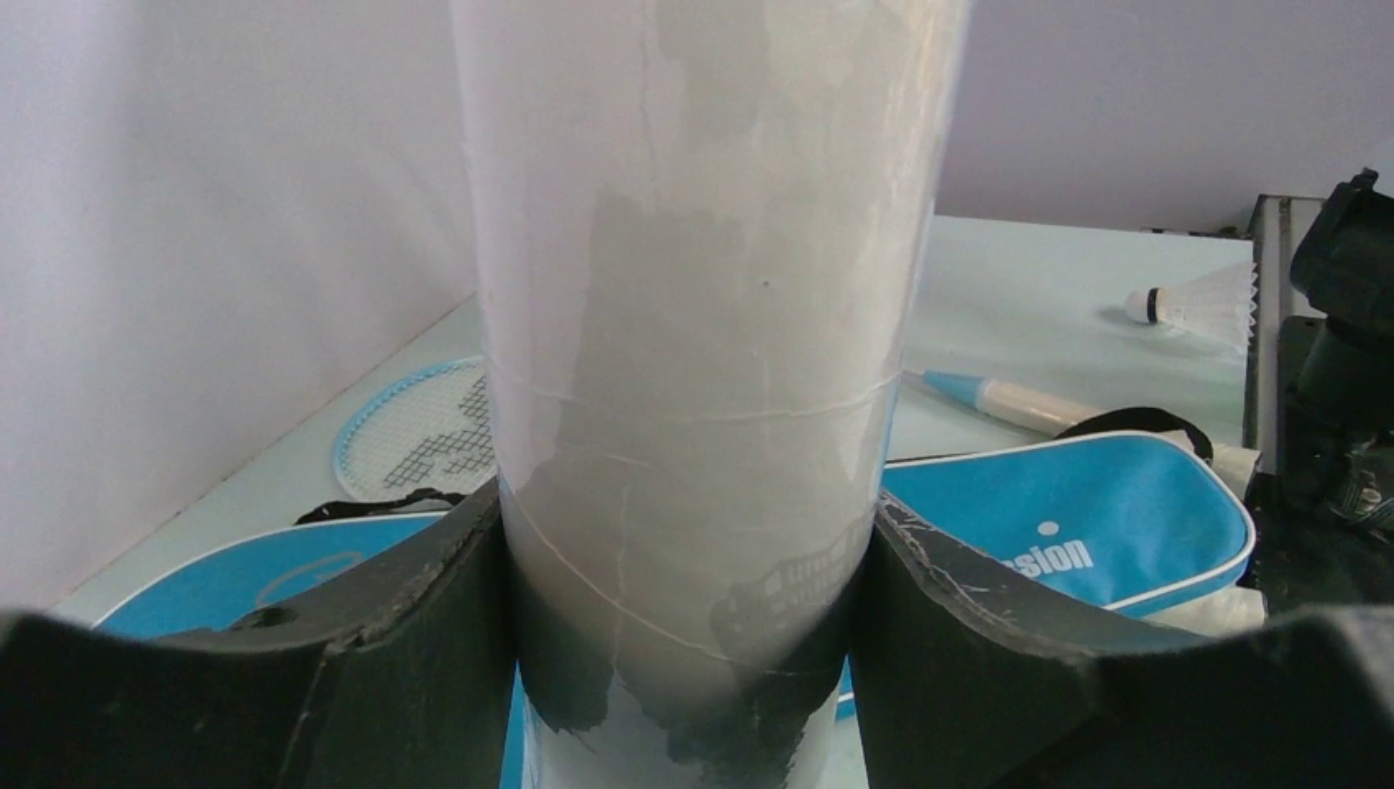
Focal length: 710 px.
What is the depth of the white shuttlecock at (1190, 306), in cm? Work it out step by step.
Physical size ≈ 9.4 cm
Opposite edges: (1125, 306), (1253, 306)
Size in pixels = 1253 - 1125 = 128 px
Depth = focal length * physical size / size in pixels = 710 * 9.4 / 128 = 52.1 cm
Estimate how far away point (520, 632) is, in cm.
11.5
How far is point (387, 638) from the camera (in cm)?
7.3
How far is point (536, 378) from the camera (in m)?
0.085
